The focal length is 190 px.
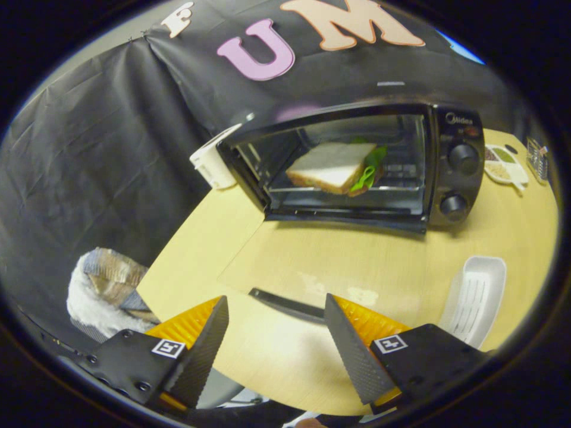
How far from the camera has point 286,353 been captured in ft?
0.647

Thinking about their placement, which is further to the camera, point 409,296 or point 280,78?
point 280,78

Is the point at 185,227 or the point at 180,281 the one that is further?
the point at 185,227

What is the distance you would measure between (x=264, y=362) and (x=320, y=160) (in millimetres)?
343

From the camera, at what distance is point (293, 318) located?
0.772 ft

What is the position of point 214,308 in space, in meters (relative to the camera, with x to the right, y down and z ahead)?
(-0.046, 0.071, 0.108)

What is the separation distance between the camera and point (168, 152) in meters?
0.682

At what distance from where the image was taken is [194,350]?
6.0 cm

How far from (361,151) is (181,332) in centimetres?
29.0

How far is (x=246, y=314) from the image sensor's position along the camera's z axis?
0.869ft

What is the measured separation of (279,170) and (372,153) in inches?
6.62

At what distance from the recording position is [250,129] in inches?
8.86

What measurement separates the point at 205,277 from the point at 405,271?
1.184 ft

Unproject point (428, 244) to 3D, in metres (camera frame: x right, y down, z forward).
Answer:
(0.201, 0.045, 0.216)

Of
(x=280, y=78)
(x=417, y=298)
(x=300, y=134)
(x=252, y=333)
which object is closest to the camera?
(x=417, y=298)

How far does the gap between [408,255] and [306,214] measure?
0.176 meters

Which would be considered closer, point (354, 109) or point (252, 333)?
point (354, 109)

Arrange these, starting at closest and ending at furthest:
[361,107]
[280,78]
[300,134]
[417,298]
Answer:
[361,107], [417,298], [300,134], [280,78]

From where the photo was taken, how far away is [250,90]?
0.631 meters

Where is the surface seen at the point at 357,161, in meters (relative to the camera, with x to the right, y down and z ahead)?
(0.093, -0.078, 0.232)

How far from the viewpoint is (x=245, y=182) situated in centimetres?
31.0

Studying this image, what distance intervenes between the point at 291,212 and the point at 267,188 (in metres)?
0.063

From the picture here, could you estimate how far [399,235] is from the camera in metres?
0.246
